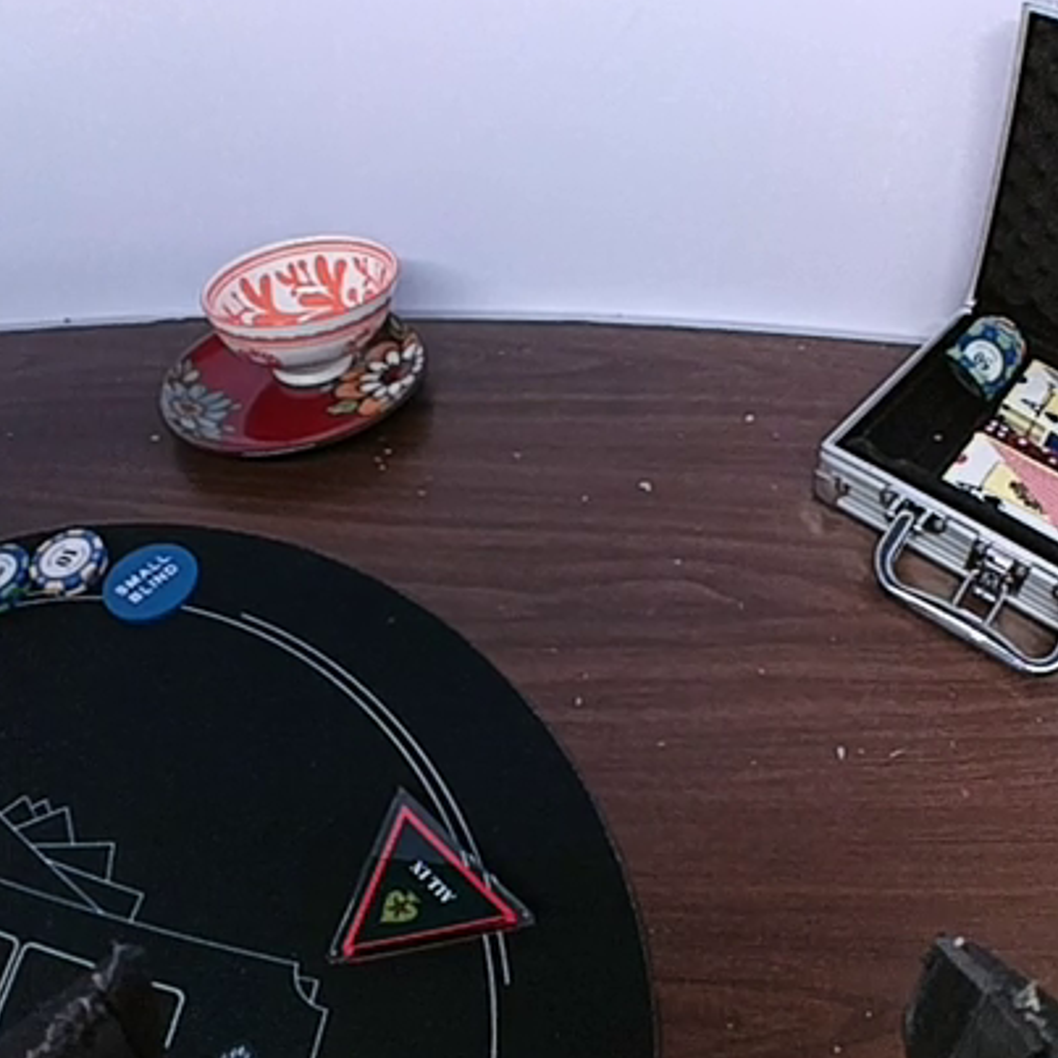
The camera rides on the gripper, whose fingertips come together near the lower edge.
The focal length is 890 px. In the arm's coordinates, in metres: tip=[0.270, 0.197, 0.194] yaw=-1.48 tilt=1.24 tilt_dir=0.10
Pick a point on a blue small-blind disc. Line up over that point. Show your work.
Blue small-blind disc: pixel (145, 586)
Going straight down, the gripper lands: below the picture
Gap right in the picture ≈ -0.189 m
Gap up in the picture ≈ 0.242 m
Picture right, in the arm's axes = (cos(yaw), sin(yaw)) = (cos(-1.48), sin(-1.48)) = (0.091, -0.996)
Picture up, in the arm's axes = (-sin(yaw), cos(yaw)) = (0.996, 0.091)
Move = gap right × picture right + gap up × picture up = -0.189 × (0.091, -0.996) + 0.242 × (0.996, 0.091) = (0.224, 0.210) m
Target = tip + move = (0.270, 0.197) + (0.224, 0.210) = (0.494, 0.407) m
Length of the move = √(0.224² + 0.210²) = 0.307 m
Lined up already (within 0.02 m)? 0.307 ≥ 0.02, so no
